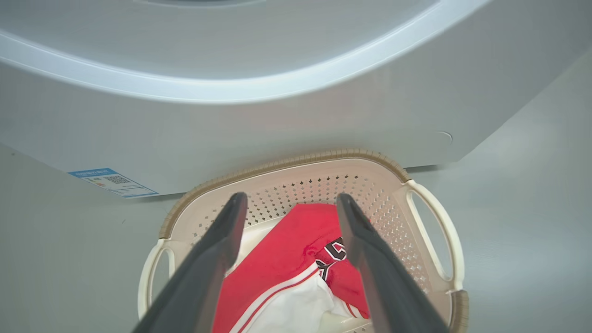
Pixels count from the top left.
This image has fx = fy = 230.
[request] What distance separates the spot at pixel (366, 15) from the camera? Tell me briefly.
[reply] 15.4 cm from the camera.
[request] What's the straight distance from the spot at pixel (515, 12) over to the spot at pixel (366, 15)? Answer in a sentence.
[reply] That's roughly 10.3 cm.
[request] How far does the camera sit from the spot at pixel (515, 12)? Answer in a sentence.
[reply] The spot at pixel (515, 12) sits about 14.5 cm away.
